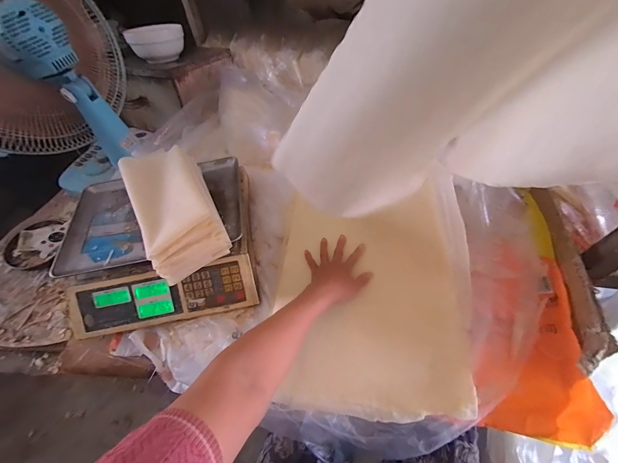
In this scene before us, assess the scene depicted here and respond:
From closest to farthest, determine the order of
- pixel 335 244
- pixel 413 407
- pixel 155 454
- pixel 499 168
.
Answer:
pixel 155 454 → pixel 499 168 → pixel 413 407 → pixel 335 244

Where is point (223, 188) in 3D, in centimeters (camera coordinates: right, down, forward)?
(-17.8, -8.9, 59.3)

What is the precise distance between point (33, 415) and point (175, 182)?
1.029 m

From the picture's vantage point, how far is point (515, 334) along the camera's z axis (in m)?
0.486

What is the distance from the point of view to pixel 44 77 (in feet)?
1.920

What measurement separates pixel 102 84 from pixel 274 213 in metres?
0.572

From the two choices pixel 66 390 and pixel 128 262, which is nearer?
pixel 128 262

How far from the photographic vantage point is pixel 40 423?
2.961 feet

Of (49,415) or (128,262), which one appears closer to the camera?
(128,262)

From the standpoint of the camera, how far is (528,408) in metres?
0.447

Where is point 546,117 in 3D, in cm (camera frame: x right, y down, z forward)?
(16.8, -8.1, 20.1)

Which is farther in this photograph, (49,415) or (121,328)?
(49,415)

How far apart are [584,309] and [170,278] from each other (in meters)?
0.642

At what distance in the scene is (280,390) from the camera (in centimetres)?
46.1

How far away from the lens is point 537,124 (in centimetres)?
20.9

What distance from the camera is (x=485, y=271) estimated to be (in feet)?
1.785

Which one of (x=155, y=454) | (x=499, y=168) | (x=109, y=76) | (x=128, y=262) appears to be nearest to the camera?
(x=155, y=454)

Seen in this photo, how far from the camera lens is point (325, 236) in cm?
62.9

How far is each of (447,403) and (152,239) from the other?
504 millimetres

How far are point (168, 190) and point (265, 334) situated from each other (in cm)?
30.2

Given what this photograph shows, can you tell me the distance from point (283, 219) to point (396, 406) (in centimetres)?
40.9

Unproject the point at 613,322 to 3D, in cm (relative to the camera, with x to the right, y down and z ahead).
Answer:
(43.8, 13.1, 40.9)

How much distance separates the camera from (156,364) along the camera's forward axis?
505 millimetres
